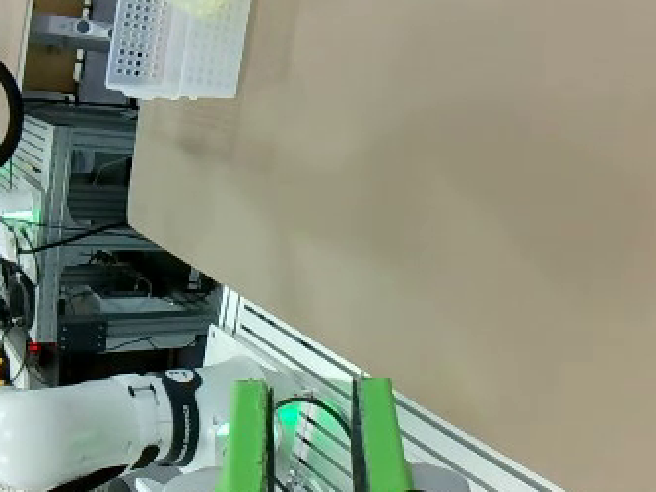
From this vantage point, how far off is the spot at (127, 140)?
184.4 centimeters
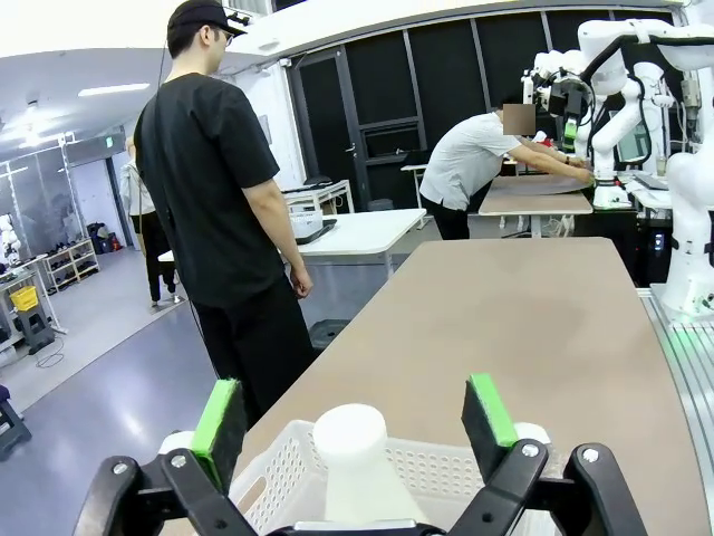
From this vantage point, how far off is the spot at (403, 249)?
421.4 centimeters
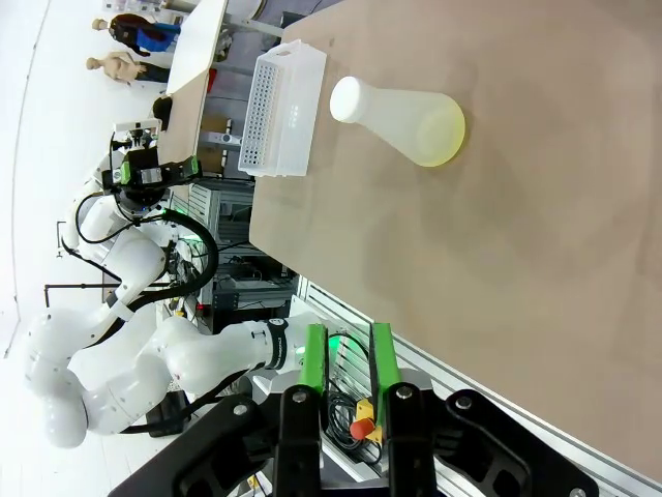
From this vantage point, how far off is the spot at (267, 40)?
202.7 centimeters
